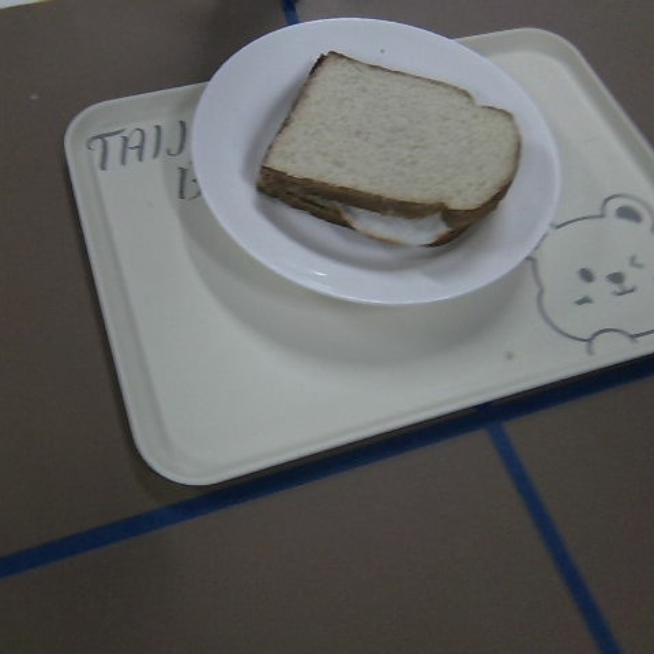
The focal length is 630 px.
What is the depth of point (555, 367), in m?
0.352
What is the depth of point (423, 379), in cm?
35.4
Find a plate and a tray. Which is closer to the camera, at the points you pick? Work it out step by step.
Plate: at (248, 98), depth ≈ 40.8 cm
Tray: at (248, 371), depth ≈ 36.0 cm
Compare the depths: 36.0 < 40.8
Closer: tray
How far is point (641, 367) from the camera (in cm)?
35.5
